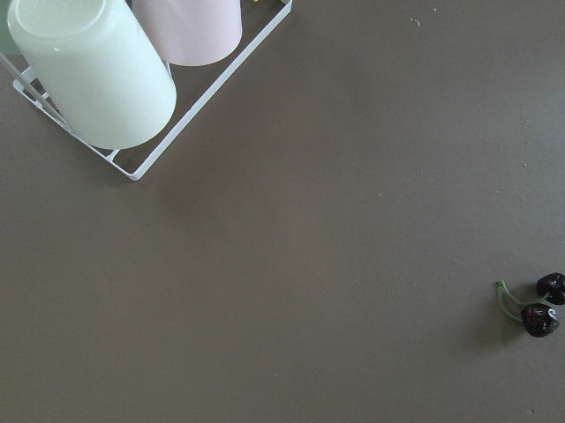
- distance from camera to pixel x=75, y=213? No need to be exact.
- around 34 centimetres
- How much distance separates the camera from pixel x=3, y=210? No need to be exact.
- around 33 centimetres
- What distance separates pixel x=211, y=304 from the camera? No need to be exact.
- around 34 centimetres
